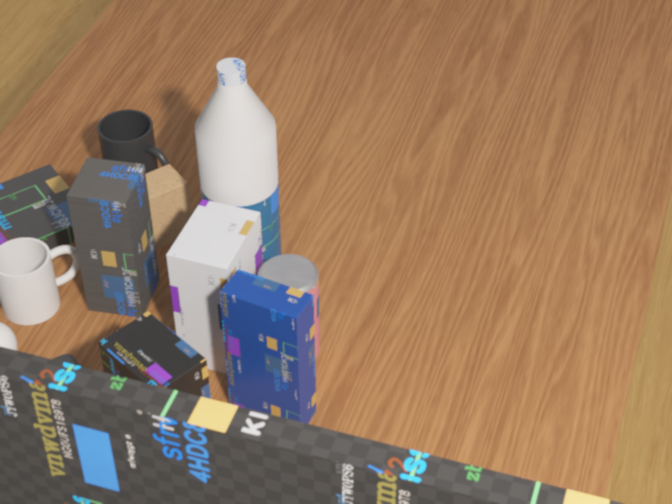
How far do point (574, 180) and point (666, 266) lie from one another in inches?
49.99

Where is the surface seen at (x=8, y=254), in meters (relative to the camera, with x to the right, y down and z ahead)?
(-0.382, 0.003, 1.516)

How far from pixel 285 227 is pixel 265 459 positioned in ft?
3.061

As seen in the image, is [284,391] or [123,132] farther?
[123,132]

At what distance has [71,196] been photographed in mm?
1411

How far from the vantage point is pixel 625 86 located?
6.099 feet

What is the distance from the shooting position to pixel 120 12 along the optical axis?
6.598ft

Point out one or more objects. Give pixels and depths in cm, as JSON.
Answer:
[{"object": "mug", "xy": [34, 287], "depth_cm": 148.2}]

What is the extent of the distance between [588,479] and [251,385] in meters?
0.365

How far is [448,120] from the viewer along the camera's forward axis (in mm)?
1803

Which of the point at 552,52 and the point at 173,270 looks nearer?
the point at 173,270

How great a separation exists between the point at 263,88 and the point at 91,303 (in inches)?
19.04

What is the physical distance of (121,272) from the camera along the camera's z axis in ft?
4.846

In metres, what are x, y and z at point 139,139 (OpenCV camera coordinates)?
(-0.242, -0.138, 1.600)

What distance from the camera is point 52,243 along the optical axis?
160.2cm

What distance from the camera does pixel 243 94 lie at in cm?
136.9

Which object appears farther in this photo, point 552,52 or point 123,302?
point 552,52

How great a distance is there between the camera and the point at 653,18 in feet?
6.533
